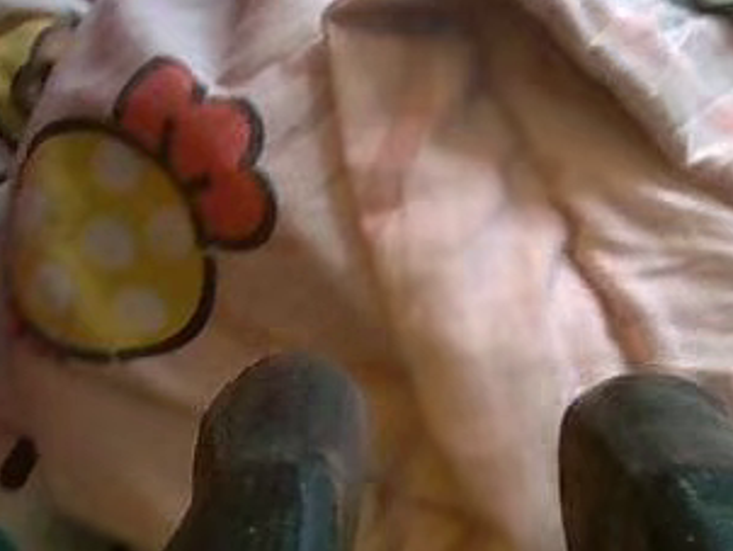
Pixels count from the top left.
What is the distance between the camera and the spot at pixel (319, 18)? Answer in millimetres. ~265 millimetres
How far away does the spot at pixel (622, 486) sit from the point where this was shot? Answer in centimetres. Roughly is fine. ~8 centimetres
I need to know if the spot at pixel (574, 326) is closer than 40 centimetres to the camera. Yes
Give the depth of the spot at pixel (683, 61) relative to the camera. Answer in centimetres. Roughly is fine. ~26 centimetres
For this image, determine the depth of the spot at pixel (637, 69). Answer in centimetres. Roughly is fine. ~25 centimetres
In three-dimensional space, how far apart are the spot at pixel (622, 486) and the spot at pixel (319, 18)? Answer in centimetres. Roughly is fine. ~21 centimetres
